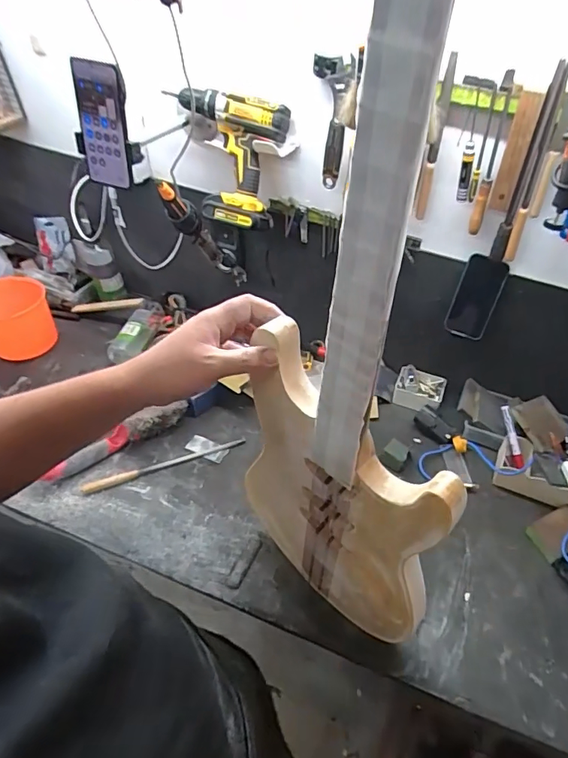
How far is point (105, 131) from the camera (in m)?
0.668
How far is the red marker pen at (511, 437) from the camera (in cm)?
90.5
